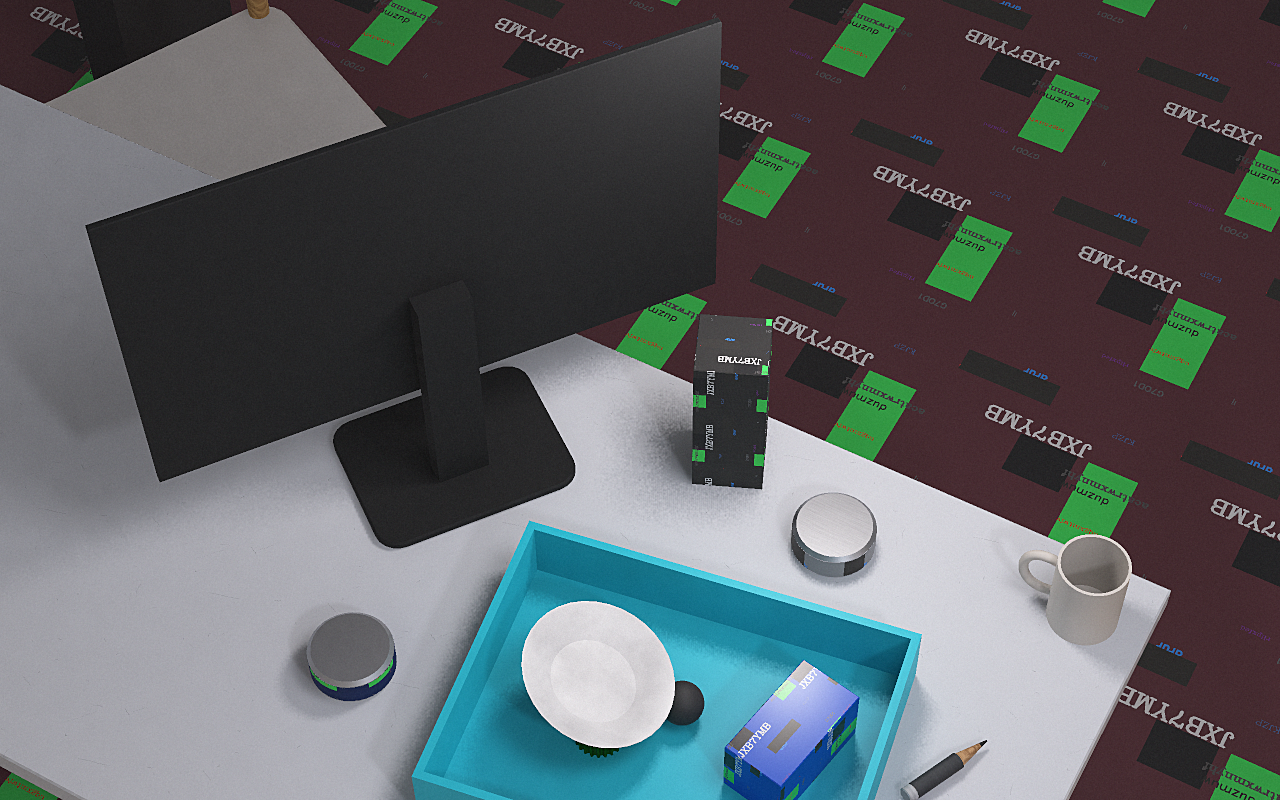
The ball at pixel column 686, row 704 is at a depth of 2.31 metres.
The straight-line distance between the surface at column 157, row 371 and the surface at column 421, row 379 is 0.28 metres.
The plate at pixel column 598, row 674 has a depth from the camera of 2.32 metres.
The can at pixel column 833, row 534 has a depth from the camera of 2.44 metres.
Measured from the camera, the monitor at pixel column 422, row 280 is 2.30 metres away.
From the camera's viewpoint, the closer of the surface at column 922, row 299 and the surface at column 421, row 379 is the surface at column 421, row 379.
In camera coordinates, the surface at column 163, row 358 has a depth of 2.22 metres.
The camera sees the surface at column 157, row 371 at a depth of 2.23 metres.
